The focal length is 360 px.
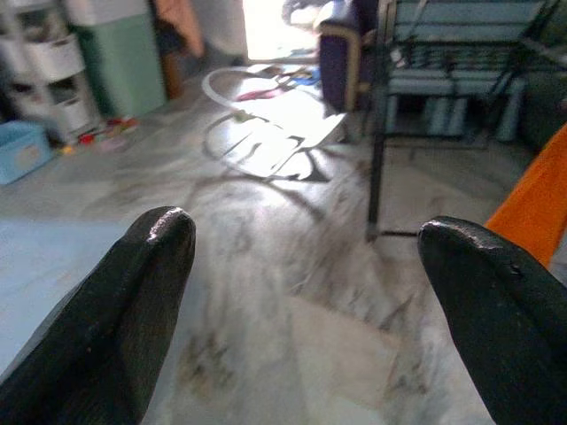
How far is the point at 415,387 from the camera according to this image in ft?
2.79

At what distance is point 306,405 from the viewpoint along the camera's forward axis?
32.35 inches

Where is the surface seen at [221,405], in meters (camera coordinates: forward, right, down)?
(0.826, -0.148, 0.446)

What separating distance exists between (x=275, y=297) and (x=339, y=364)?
0.26m

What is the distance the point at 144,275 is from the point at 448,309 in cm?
7.0

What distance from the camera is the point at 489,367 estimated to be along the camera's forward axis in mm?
72

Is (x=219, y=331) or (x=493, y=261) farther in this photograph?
(x=219, y=331)

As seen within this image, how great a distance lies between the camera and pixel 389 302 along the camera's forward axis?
103.9 centimetres

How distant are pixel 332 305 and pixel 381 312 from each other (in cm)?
13.7

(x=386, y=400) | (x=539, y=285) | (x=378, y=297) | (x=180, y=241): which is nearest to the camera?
(x=539, y=285)

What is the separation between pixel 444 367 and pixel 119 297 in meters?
1.00

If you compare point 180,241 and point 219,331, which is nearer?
point 180,241

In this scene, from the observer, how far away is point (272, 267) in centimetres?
115.1

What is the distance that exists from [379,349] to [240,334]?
36.5 centimetres

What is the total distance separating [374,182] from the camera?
1.17 m

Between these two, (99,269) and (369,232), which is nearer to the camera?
(99,269)

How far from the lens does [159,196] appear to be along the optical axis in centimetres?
146.9

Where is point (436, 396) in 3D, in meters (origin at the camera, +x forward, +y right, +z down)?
(0.835, 0.349, 0.431)

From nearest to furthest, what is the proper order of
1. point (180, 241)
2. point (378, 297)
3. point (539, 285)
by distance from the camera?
point (539, 285)
point (180, 241)
point (378, 297)

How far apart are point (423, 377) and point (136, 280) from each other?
0.96 meters

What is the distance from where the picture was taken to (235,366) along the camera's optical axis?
2.933ft

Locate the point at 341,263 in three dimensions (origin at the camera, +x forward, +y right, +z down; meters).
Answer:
(1.162, 0.178, 0.168)

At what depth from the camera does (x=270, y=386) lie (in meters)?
0.85
